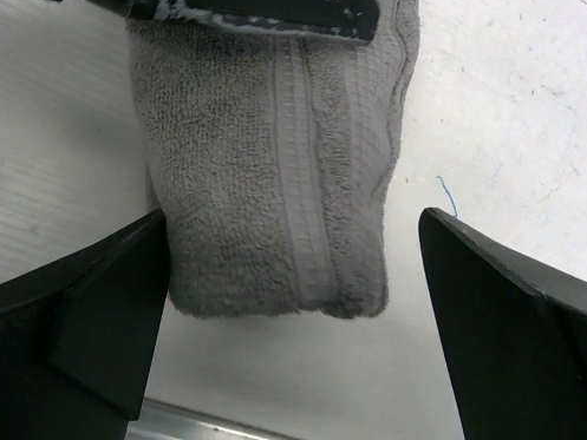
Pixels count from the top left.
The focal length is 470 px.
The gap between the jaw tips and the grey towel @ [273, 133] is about 3.5 cm.
